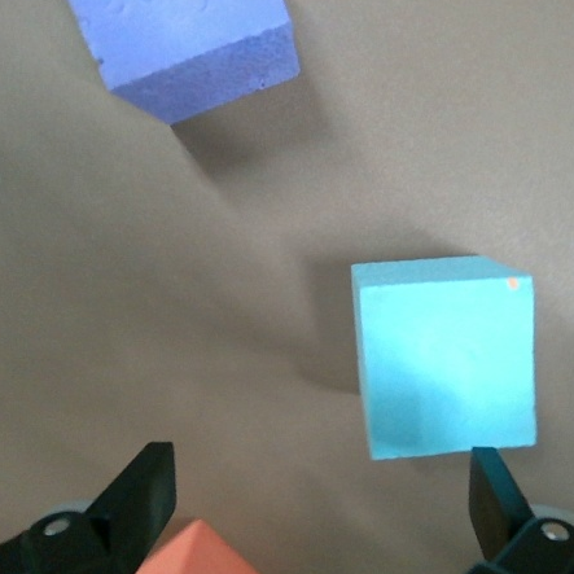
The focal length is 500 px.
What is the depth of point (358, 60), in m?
0.21
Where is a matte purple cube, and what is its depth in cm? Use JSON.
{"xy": [183, 33], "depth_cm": 14.5}
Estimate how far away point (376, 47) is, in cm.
20.7
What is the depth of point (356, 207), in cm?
21.8
